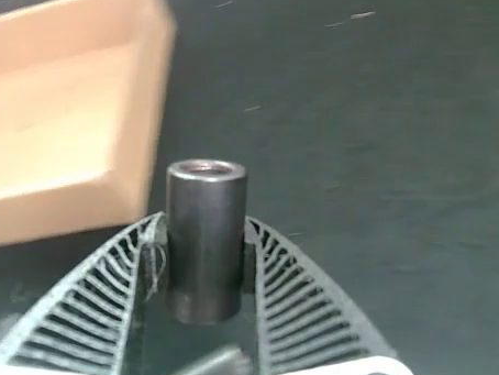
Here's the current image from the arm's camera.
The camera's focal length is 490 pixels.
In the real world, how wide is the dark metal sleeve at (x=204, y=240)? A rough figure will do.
About 2 cm, judging by the image.
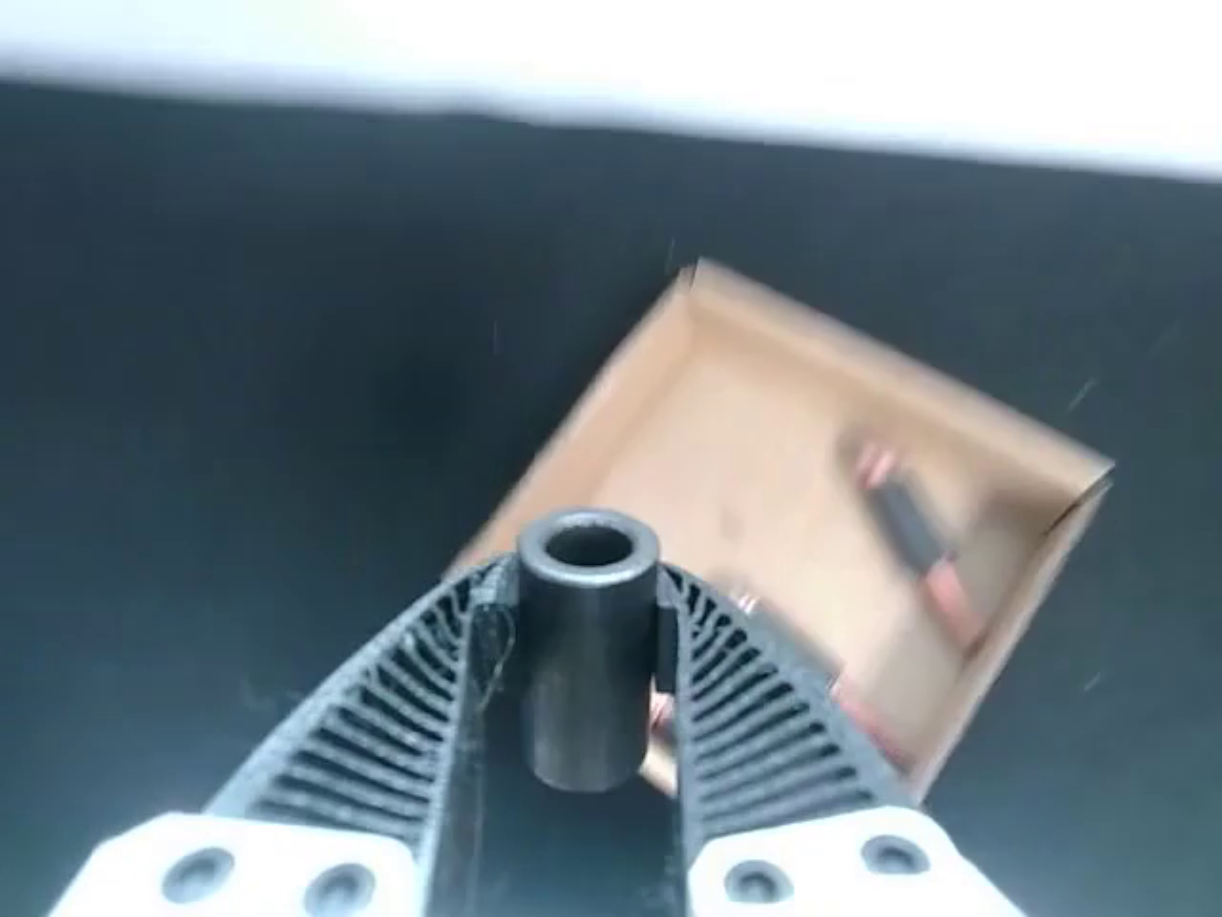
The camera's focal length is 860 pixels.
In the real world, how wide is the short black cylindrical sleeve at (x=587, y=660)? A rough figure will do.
About 2 cm, judging by the image.
